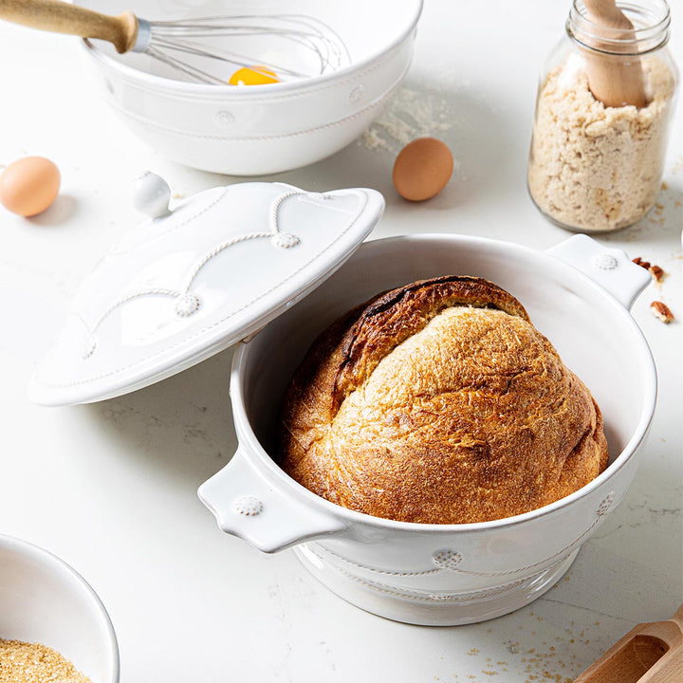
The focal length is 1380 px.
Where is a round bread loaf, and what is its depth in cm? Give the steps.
Pixel: (439, 410)
Endpoints: (286, 398), (601, 418)
Size in the image = sqrt((601 - 286)**2 + (418 - 398)**2) = 316 px
True size ~ 18.7 cm
Distance from the camera = focal length * true size / size in the image = 1380 * 18.7 / 316 = 81.7 cm
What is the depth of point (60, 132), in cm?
124.8
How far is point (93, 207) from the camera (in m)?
1.16
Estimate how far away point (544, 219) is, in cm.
112.8
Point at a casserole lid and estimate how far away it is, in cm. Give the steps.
Pixel: (196, 282)
Endpoints: (31, 378), (373, 191)
Size in the image = sqrt((373 - 31)**2 + (378 - 191)**2) = 390 px
True size ~ 24.2 cm
Distance from the camera = focal length * true size / size in the image = 1380 * 24.2 / 390 = 85.6 cm
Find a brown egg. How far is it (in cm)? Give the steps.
Pixel: (422, 169)
Endpoints: (402, 196), (441, 141)
Size in the image = sqrt((441 - 402)**2 + (196 - 141)**2) = 67 px
True size ~ 5.5 cm
Distance from the camera = focal length * true size / size in the image = 1380 * 5.5 / 67 = 113.3 cm
